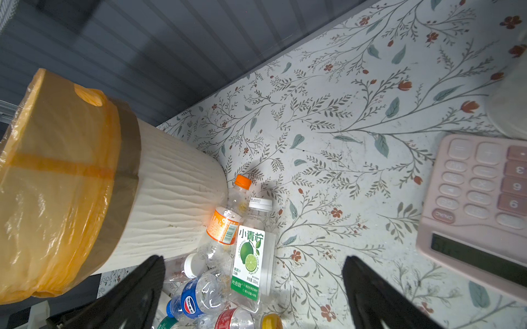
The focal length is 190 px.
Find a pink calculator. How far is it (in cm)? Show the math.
Position in the image: (473, 224)
Edges: (471, 135), (471, 280)
Apparent size = 280 - 135 = 145 px
Real size ~ 14.6 cm
Depth = focal length * real size / apparent size = 190 * 14.6 / 145 = 19.1 cm
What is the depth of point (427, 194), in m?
0.213
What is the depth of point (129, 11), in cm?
35.6
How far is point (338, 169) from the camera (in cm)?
29.4
